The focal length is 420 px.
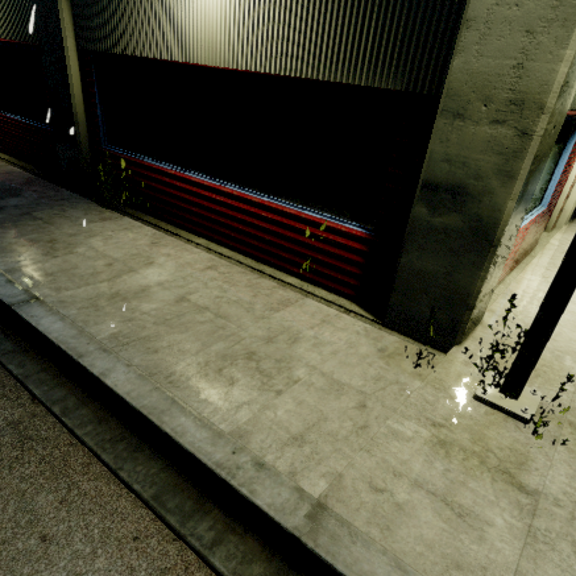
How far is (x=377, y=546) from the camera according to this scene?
253 centimetres

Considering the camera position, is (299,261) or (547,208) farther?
(547,208)

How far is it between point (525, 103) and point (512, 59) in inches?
15.1

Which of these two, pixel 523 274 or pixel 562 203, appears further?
pixel 562 203

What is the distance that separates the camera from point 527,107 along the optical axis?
3.98m

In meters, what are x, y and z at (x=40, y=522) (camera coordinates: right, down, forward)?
(-1.71, 1.63, 2.71)

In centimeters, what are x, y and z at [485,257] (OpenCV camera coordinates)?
(206, -28, 450)

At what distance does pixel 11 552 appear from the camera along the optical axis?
2.51m

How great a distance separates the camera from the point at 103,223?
737cm

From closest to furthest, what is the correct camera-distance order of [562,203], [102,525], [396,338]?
[102,525], [396,338], [562,203]

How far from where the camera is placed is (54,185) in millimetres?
9111

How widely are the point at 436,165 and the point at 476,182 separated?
17.5 inches

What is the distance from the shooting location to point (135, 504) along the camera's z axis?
2.92 m

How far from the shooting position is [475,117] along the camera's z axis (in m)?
4.26

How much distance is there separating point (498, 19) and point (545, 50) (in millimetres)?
492

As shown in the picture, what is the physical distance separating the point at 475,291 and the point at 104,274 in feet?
15.0

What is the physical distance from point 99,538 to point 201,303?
9.67 feet

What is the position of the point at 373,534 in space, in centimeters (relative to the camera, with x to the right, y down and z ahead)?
(57, 165, 263)

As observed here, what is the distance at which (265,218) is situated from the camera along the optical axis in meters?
6.52

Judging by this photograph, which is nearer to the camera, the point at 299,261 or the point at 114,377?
the point at 114,377

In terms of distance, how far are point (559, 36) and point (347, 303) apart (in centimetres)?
342

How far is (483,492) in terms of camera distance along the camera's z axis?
3051 mm

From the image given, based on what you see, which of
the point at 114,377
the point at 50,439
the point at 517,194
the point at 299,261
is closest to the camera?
the point at 50,439
